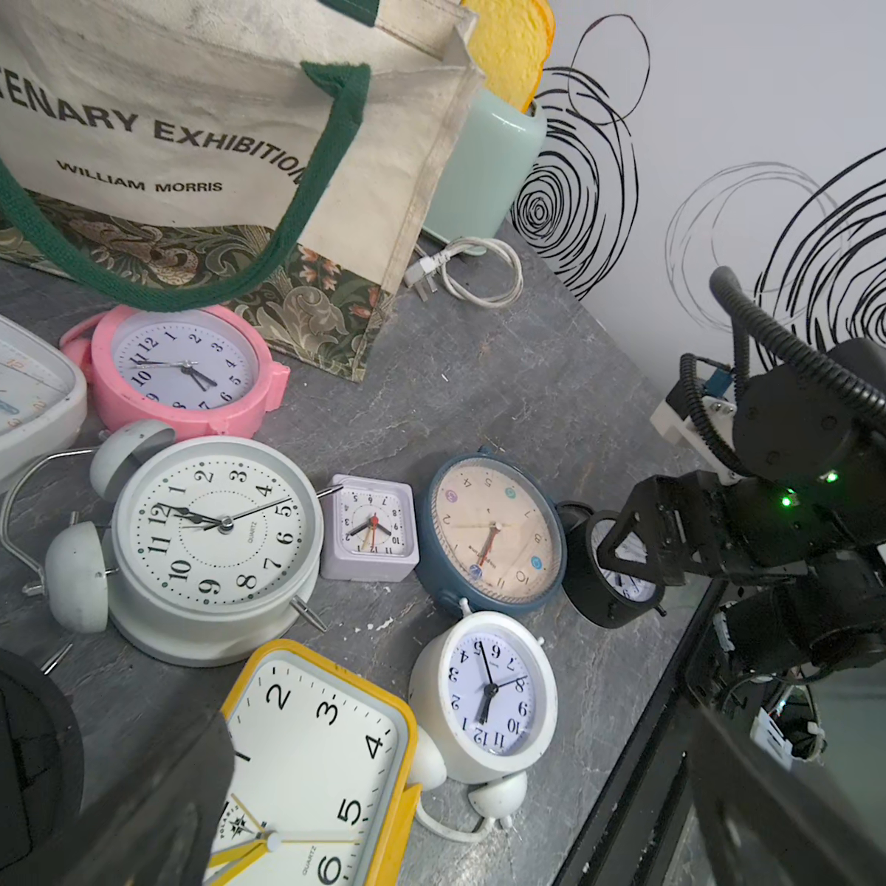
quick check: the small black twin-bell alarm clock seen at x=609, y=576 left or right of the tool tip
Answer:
Right.
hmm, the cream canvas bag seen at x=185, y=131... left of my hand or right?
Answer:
Left.
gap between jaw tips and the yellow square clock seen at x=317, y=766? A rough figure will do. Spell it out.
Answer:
Nineteen centimetres.
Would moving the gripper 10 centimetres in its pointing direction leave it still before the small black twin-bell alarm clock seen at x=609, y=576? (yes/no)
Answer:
Yes.
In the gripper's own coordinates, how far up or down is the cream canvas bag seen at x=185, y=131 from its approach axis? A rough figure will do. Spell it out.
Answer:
Up: eleven centimetres.
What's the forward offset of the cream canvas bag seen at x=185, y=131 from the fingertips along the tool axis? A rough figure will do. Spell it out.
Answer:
Twenty-four centimetres.
